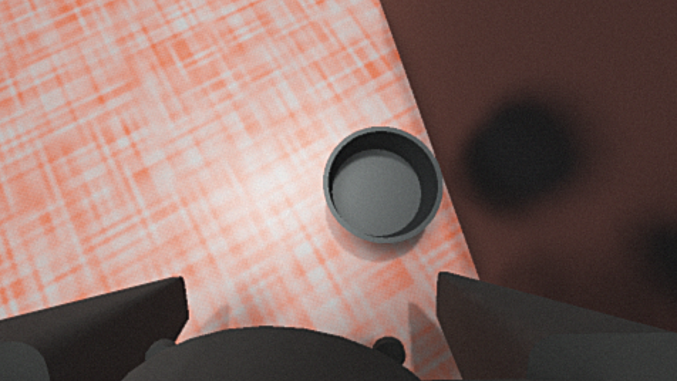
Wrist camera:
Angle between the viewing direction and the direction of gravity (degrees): 12
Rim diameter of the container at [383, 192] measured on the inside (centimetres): 4.9
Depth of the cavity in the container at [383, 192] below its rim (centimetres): 1.9
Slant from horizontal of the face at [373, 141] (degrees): 84
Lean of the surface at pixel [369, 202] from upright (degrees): 90
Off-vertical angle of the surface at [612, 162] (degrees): 0
